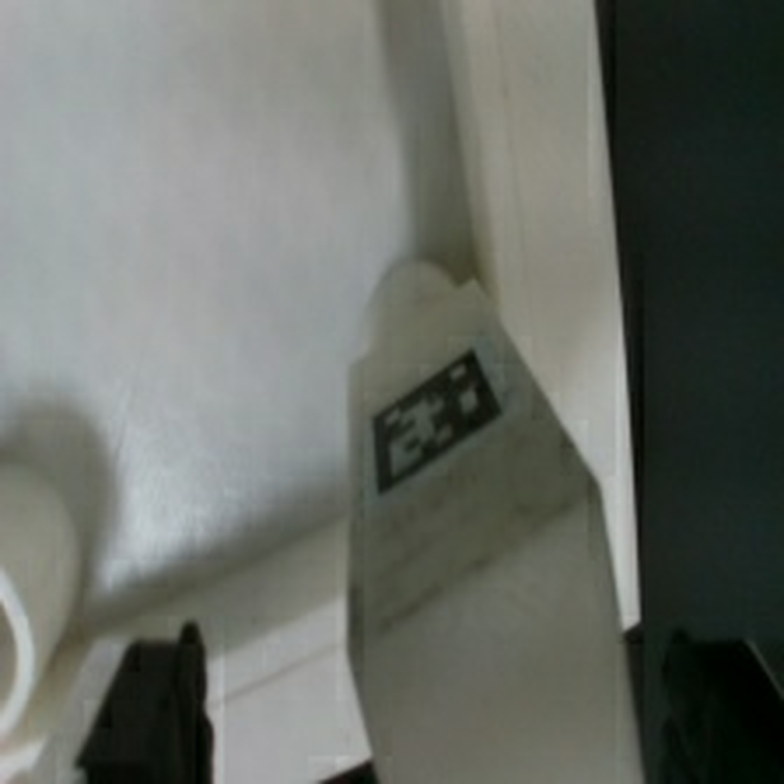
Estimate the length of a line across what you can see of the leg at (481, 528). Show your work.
Real size ≈ 3.3 cm
Edges: (353, 547), (599, 512)
Size in the image = √((599 − 353)² + (547 − 512)²) = 248 px
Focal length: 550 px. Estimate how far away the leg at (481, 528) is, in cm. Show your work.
Depth = focal length × real size / size in the image = 550 × 3.3 / 248 = 7.3 cm
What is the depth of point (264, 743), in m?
0.142
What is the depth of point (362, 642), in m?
0.065
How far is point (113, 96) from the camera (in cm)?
13.3
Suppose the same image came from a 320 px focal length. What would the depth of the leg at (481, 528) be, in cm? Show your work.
Depth = focal length × real size / size in the image = 320 × 3.3 / 248 = 4.3 cm
